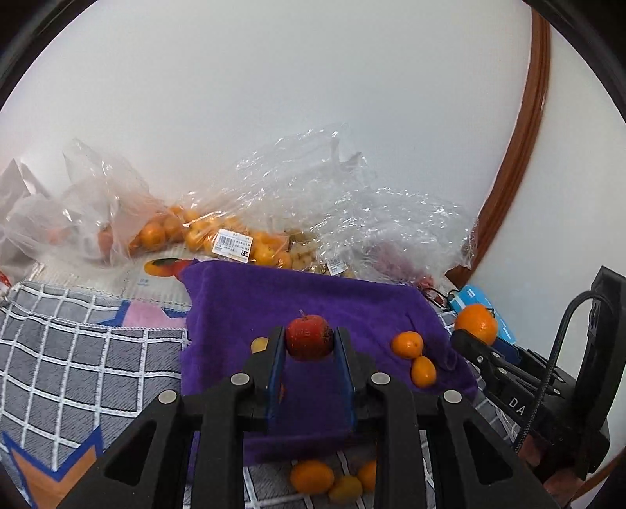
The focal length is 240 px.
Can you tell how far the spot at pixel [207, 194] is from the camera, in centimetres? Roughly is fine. Roughly 31 centimetres
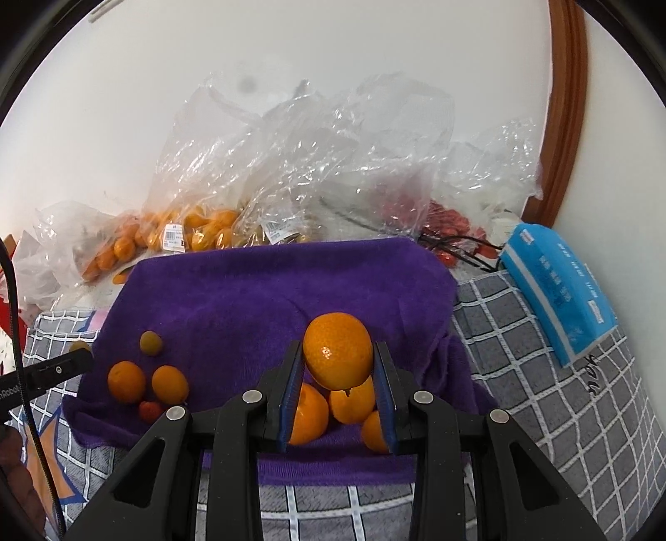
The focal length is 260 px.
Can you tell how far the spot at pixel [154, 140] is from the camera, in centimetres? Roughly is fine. Roughly 29 centimetres
